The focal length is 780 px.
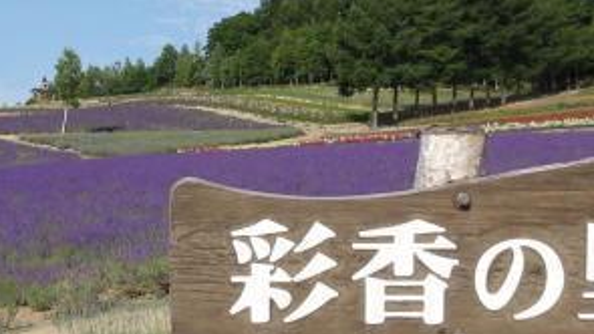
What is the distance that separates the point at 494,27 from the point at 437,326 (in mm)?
52992

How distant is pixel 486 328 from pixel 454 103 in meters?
52.1

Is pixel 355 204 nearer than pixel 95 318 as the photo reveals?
Yes

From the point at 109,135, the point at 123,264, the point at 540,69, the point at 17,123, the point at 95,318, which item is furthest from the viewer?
the point at 540,69

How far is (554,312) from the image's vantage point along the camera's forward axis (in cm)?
238

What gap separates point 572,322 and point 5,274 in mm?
7464

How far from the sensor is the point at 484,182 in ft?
7.64

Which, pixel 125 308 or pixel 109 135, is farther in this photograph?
pixel 109 135

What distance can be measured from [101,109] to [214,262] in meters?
56.1

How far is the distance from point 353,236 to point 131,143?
3339cm

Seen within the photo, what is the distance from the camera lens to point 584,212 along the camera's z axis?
2.34 metres

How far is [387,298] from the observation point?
7.68 ft

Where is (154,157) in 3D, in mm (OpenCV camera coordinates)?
(-4345, -276, 23394)

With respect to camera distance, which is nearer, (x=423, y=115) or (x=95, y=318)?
(x=95, y=318)

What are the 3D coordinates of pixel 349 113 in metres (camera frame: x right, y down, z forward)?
(3.29, -3.53, 51.51)

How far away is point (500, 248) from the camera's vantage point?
2350 mm

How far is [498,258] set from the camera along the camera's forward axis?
7.76 ft

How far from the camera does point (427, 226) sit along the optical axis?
2.33m

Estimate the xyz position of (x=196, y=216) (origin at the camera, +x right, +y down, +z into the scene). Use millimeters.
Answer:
(-297, 142, 2279)

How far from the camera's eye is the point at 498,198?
7.66ft

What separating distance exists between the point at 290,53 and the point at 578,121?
4789cm

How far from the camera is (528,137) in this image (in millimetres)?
24323

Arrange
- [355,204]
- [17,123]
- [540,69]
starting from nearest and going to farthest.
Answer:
[355,204] < [17,123] < [540,69]
